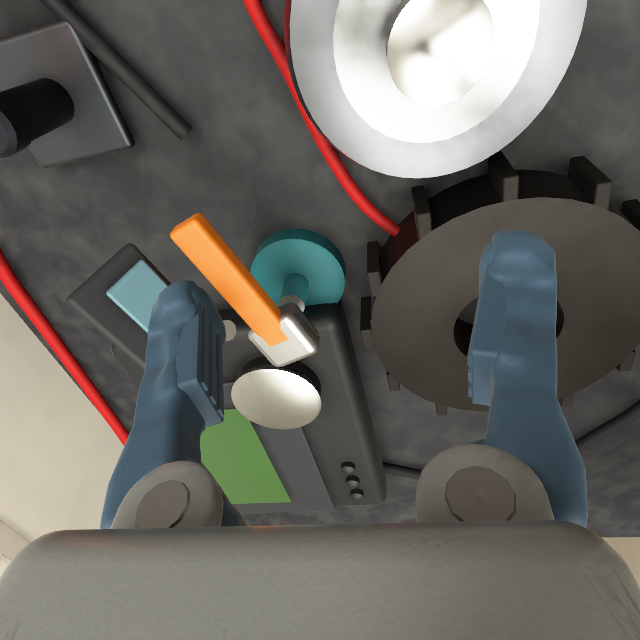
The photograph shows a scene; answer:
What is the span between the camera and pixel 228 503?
79 mm

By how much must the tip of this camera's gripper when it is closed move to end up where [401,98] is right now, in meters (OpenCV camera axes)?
(0.047, -0.136, 0.161)

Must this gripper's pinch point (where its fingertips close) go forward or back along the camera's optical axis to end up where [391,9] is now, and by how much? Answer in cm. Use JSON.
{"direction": "forward", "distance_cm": 13.2}

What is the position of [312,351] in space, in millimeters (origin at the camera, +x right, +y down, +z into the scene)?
(-7, 28, 381)

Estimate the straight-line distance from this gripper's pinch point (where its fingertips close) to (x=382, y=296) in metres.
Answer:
0.29

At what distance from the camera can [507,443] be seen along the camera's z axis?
0.07 metres

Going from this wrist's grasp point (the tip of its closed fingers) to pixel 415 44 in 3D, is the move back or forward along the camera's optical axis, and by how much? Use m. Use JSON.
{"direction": "forward", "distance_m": 0.107}

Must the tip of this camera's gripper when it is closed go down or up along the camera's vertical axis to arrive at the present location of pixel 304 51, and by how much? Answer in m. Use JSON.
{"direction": "up", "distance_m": 0.163}

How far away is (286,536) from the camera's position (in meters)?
0.05

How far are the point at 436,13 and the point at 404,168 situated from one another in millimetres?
107

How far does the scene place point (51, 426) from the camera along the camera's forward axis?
1.12 m

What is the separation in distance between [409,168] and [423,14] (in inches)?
4.20

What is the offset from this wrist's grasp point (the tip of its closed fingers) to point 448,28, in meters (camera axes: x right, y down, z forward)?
(0.060, -0.141, 0.101)

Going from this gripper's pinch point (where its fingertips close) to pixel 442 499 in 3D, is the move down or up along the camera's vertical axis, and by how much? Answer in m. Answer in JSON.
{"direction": "down", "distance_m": 0.035}

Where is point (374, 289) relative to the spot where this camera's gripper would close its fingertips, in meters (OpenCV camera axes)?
(0.045, -0.020, 0.286)

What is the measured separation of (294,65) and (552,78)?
16.5 centimetres

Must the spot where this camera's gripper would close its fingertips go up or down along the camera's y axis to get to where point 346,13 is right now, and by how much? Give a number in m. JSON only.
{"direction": "up", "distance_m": 0.173}

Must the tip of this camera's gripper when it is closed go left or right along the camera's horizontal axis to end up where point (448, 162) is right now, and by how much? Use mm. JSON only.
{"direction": "right", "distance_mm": 87}

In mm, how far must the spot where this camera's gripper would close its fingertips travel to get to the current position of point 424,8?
186

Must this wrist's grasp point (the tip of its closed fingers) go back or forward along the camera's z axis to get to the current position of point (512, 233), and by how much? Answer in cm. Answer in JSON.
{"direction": "back", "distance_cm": 2.2}
